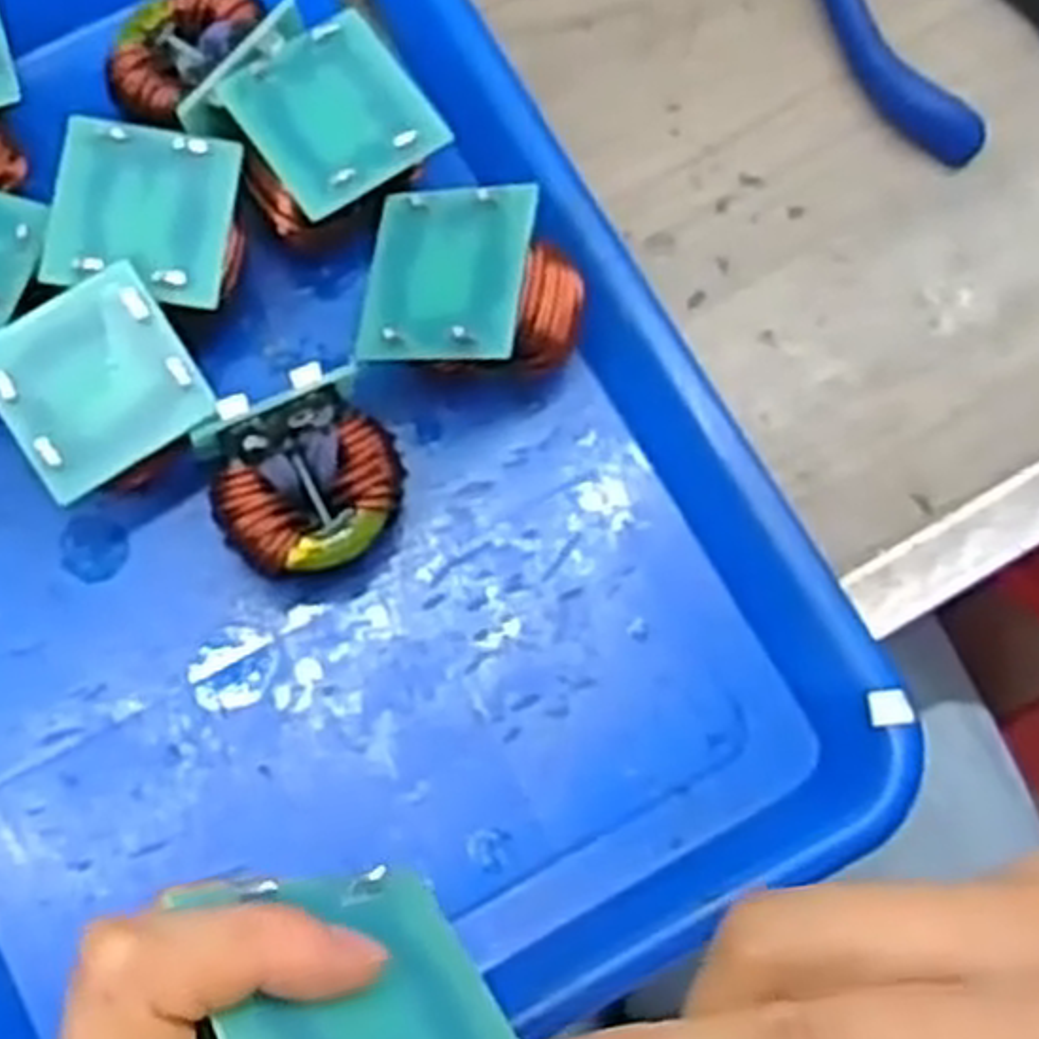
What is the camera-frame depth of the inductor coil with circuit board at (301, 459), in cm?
37.6
